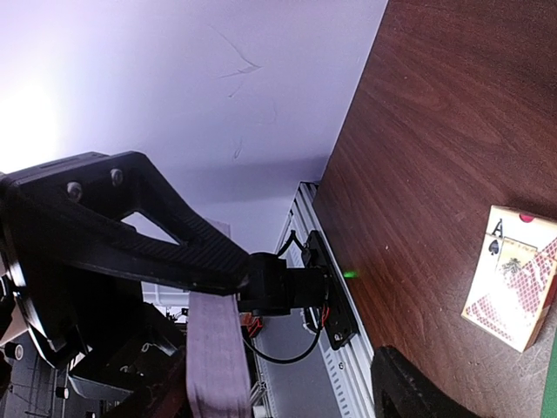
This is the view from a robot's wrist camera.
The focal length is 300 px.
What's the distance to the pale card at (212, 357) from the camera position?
5.8 centimeters.

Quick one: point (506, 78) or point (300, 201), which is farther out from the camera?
Point (300, 201).

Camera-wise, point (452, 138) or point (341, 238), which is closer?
Point (452, 138).

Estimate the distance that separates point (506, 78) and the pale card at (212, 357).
27.2 centimeters.

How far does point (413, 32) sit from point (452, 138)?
14.7 centimeters.

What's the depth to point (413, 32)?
28.4 centimeters.

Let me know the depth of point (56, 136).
41.9 centimeters.

